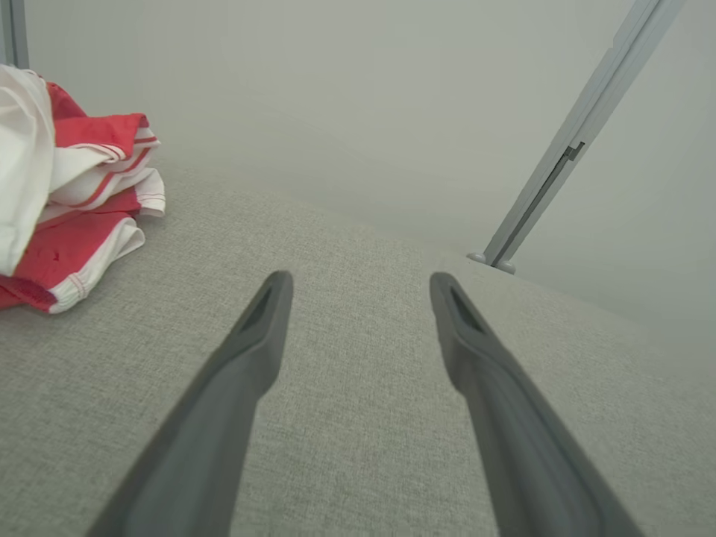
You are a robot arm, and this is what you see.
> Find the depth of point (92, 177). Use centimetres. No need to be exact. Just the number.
22
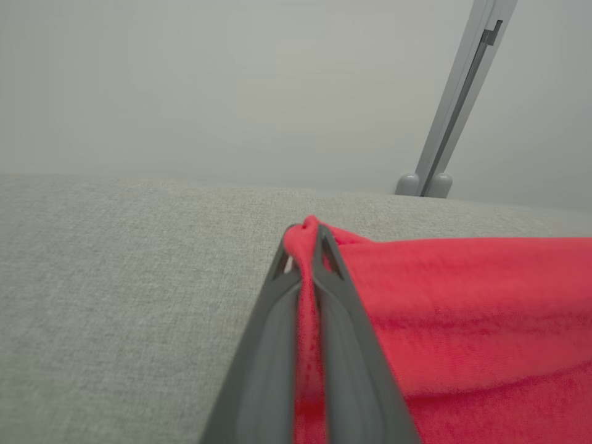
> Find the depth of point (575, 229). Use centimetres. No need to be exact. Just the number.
25
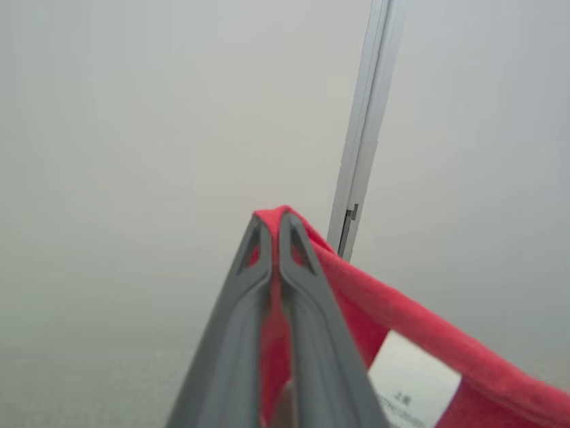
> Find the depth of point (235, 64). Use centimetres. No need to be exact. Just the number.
41
